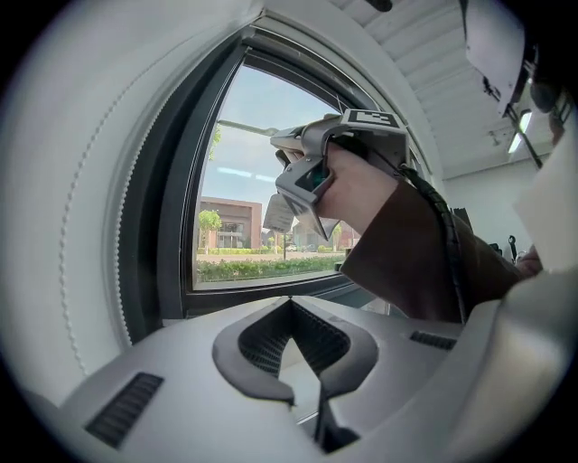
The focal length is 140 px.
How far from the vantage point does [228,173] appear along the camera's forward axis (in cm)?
26.8

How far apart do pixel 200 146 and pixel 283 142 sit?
0.150 metres

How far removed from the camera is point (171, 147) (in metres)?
0.133

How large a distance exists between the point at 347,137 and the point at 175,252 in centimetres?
24.3

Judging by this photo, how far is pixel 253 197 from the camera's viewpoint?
28.8 centimetres

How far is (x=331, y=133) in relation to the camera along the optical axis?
10.9cm

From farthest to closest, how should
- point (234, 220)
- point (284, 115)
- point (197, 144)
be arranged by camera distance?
point (284, 115)
point (234, 220)
point (197, 144)

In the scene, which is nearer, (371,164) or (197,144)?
(371,164)

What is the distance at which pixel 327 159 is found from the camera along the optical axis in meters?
0.121

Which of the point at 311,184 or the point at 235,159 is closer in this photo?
the point at 311,184

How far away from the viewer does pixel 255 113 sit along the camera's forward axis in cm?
32.6

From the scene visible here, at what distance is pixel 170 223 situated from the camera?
0.139 meters

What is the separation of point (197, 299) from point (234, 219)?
0.517 feet

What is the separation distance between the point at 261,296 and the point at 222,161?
0.928ft

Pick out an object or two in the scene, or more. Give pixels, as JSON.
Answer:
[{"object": "hanging tag", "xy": [277, 213]}]

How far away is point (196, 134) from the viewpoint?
0.170 m

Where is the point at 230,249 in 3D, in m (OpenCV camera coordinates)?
(-0.110, 0.036, 0.248)

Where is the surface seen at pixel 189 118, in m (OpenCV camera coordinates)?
(-0.153, -0.173, 0.147)
